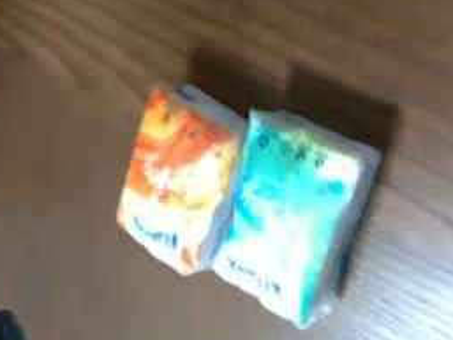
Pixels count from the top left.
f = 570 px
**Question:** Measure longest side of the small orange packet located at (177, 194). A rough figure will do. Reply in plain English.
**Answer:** That's around 78 mm.

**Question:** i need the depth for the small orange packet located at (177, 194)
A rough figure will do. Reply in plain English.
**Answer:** 250 mm.

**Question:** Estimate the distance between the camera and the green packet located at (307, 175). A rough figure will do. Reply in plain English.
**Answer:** 214 mm from the camera.

